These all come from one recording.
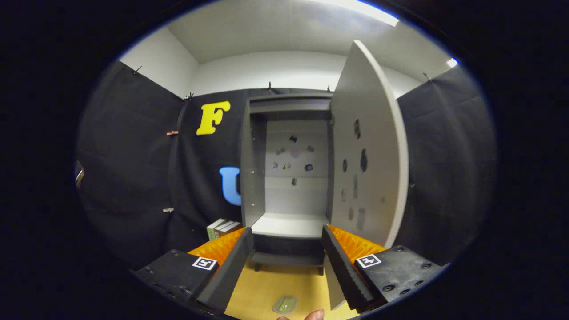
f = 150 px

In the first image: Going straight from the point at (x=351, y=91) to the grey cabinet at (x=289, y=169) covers 0.599 meters.
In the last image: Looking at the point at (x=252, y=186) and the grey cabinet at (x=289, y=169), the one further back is the grey cabinet at (x=289, y=169).
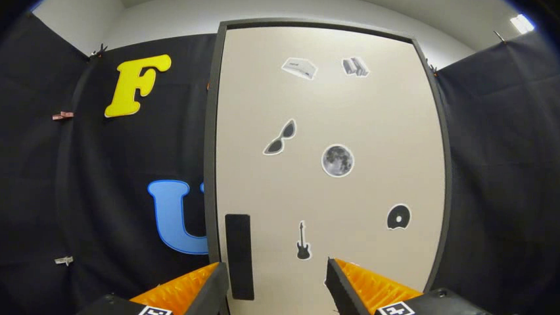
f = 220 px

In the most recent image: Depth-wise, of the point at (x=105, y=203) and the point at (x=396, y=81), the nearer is the point at (x=396, y=81).
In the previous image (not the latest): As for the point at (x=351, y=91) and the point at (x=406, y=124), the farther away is the point at (x=406, y=124).
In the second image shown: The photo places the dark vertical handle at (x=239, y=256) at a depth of 0.244 meters.
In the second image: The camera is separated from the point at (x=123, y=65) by 0.751 meters.
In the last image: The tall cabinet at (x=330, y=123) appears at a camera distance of 0.271 meters.
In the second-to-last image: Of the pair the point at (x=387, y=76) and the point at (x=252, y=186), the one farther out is the point at (x=387, y=76).
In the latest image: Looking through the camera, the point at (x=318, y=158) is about 0.264 meters away.
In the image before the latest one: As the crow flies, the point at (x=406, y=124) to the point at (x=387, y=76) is 0.869 meters.
